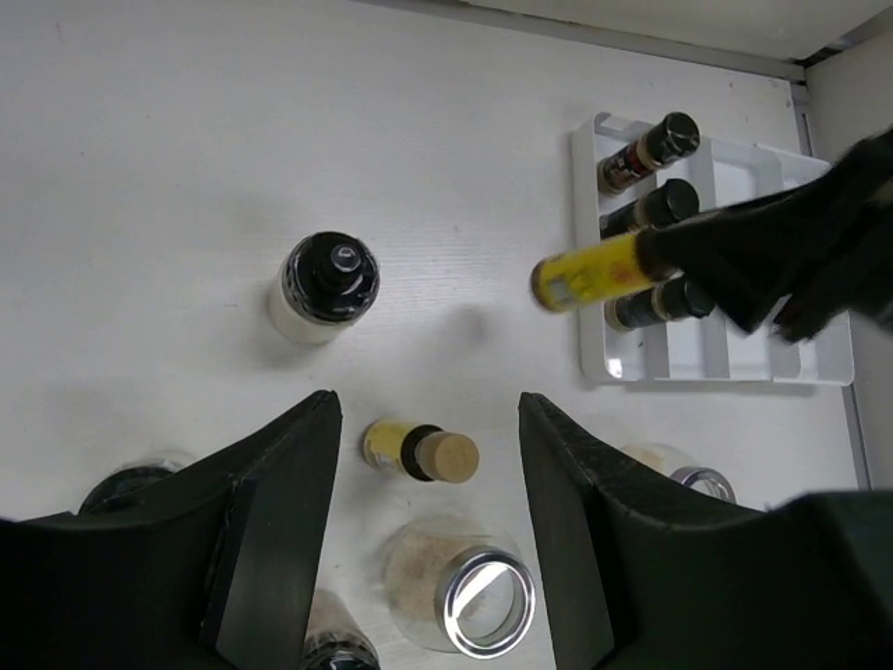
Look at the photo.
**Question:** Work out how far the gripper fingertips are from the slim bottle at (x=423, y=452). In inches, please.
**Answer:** 6.9 inches

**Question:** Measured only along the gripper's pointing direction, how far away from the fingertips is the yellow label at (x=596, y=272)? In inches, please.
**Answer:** 6.4 inches

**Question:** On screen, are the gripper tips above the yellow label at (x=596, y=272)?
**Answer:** no

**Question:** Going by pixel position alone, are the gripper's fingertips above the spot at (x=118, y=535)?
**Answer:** yes

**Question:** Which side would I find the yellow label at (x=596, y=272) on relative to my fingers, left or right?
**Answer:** right

